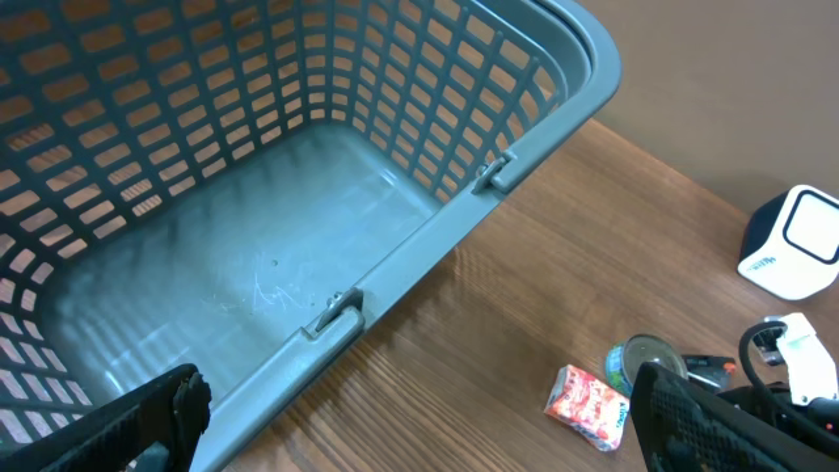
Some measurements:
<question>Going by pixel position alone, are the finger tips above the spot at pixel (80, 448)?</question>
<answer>Yes.</answer>
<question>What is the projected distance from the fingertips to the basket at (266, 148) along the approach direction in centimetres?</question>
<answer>39.8 centimetres.</answer>
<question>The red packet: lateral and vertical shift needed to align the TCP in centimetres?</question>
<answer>Right: 16.1 centimetres, then down: 25.3 centimetres.</answer>
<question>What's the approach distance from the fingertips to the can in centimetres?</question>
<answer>28.2 centimetres.</answer>
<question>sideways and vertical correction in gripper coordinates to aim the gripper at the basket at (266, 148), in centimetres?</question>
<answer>Left: 17.1 centimetres, then down: 4.8 centimetres.</answer>
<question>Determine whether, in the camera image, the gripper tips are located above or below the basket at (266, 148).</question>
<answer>Below.</answer>
